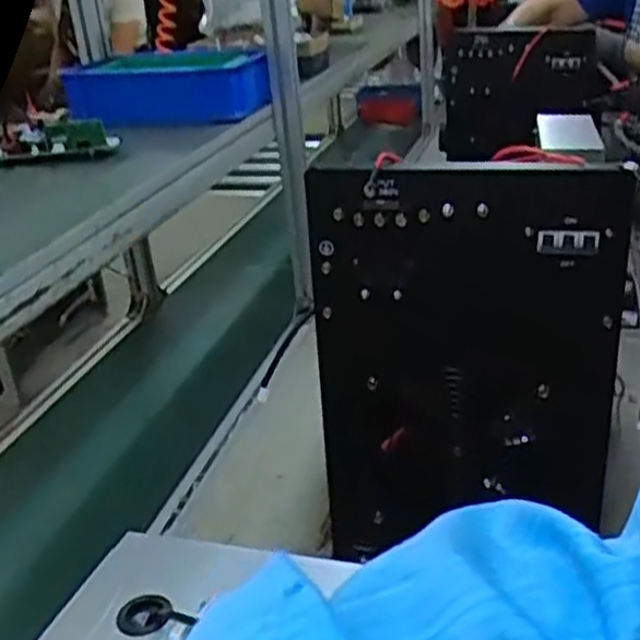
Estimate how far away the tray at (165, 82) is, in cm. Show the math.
Opposite edges: (65, 96), (269, 81)
Physical span ≈ 32.5 cm
Span in the image = √((269 - 65)² + (96 - 81)²) = 205 px
Focal length ≈ 820 px
Depth = focal length × physical span / span in the image = 820 × 32.5 / 205 = 130.0 cm
